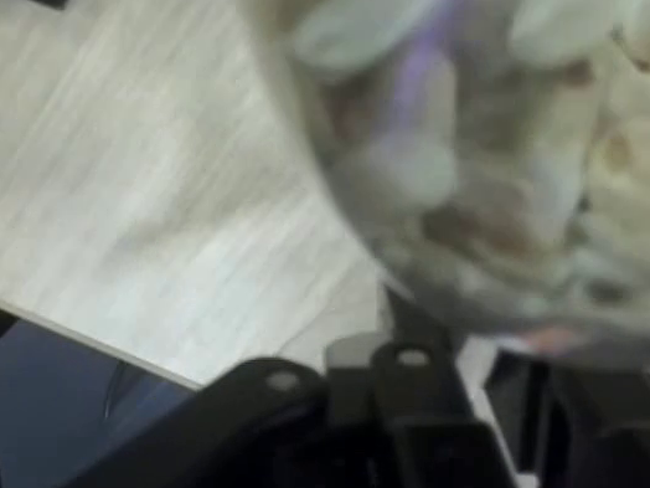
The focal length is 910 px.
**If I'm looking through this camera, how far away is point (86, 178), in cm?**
I'd say 20.3 cm.

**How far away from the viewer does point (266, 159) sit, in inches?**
That's 8.7 in.

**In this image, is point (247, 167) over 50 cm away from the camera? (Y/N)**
N

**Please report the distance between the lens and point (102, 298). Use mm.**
214 mm, roughly.

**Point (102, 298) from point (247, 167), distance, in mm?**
Roughly 47 mm.

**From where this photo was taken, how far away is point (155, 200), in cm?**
It's about 21.2 cm away.

